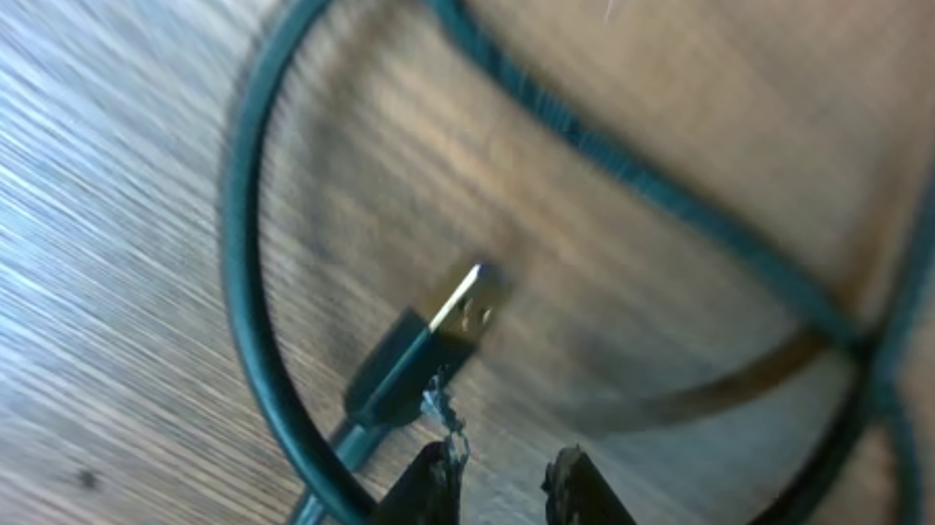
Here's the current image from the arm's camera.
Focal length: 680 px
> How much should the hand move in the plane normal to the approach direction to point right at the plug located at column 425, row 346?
0.6 in left / 0.2 in up
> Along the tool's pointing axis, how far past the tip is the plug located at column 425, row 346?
1.0 in
